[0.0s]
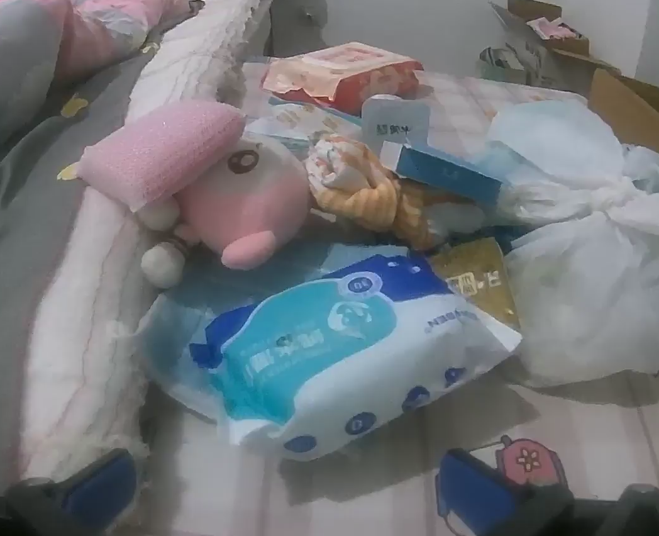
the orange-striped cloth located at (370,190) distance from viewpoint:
11.9 in.
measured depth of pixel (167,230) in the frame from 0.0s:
11.4 in.
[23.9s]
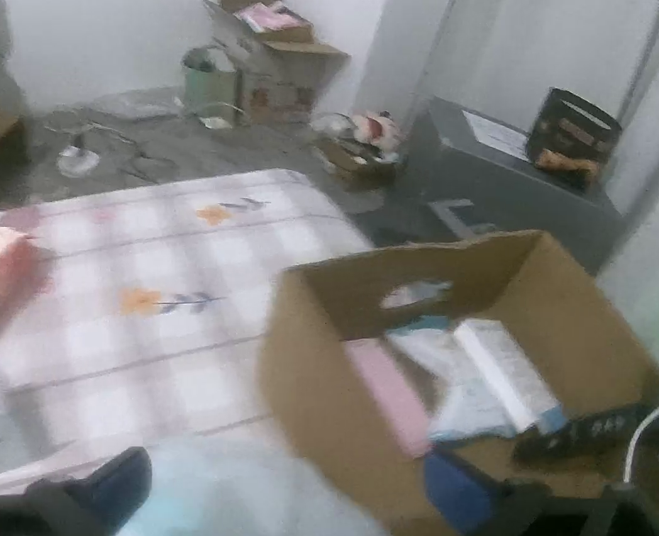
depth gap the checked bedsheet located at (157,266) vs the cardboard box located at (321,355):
6.3 in.
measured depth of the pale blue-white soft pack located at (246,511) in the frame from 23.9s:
7.1 in.
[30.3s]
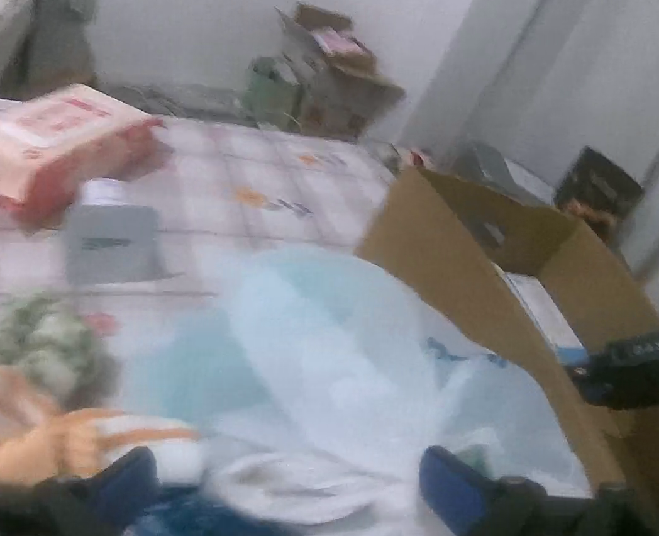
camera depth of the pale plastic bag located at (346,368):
7.7 in.
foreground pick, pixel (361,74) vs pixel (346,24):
Pixel (361,74).
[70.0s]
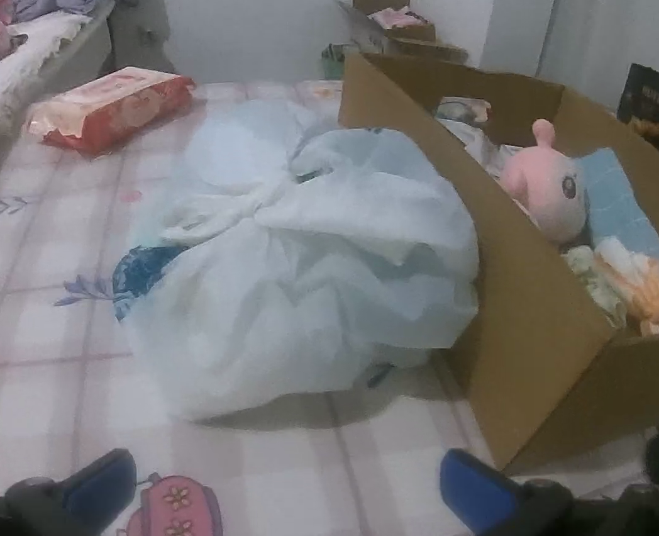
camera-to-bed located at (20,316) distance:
10.9 in.
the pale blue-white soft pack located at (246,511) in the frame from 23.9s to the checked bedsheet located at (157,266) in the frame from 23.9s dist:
11.1 in.
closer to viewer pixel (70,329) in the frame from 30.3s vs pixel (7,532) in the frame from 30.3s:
Pixel (7,532) in the frame from 30.3s.
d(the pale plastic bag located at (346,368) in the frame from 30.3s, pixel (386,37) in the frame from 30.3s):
70.3 in.
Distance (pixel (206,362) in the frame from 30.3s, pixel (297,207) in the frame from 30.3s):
10.5 in.
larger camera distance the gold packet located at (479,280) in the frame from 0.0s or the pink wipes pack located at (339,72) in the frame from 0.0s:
The pink wipes pack.
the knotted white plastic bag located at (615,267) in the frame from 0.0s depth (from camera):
9.0 in.
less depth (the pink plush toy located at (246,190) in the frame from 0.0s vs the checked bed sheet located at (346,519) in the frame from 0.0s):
The checked bed sheet.
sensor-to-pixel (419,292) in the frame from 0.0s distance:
8.6 in.
